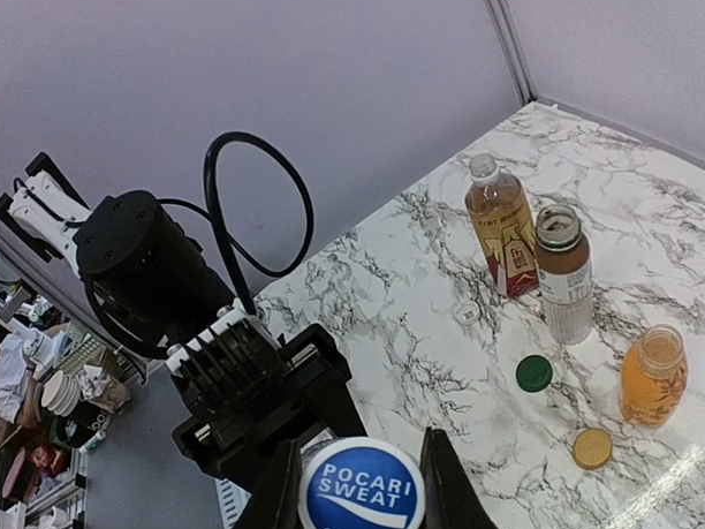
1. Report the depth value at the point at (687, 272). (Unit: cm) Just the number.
35.0
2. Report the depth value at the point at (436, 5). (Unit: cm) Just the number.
61.5
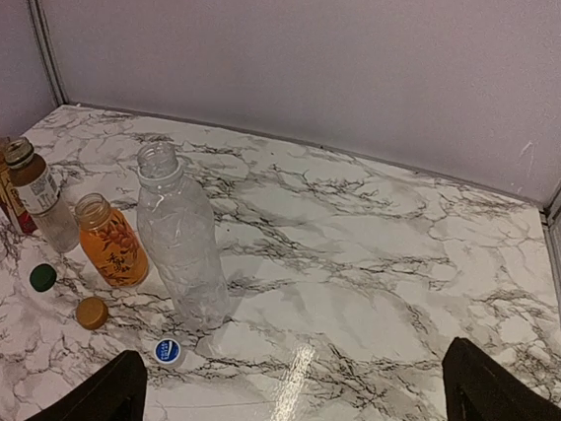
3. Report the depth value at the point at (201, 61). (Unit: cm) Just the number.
57.5
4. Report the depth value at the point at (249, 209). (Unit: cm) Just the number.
47.4
